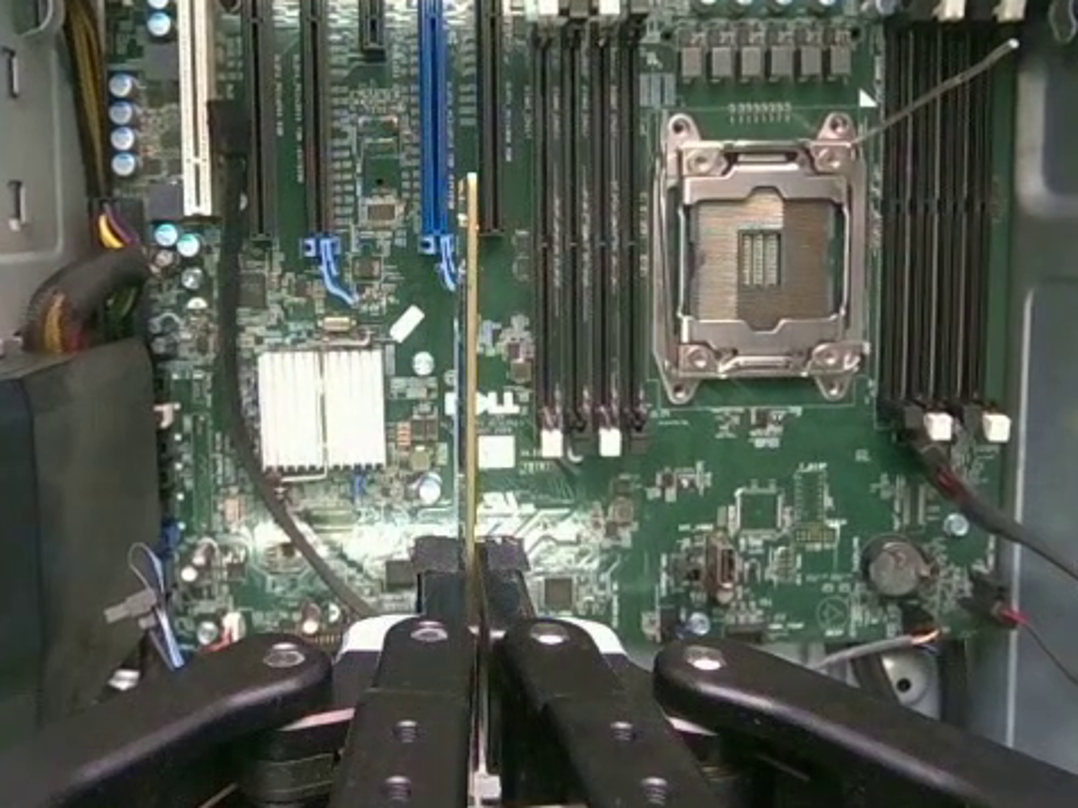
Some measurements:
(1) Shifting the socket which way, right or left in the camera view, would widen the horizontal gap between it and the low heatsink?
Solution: Right.
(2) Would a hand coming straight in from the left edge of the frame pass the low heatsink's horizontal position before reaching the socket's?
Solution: Yes.
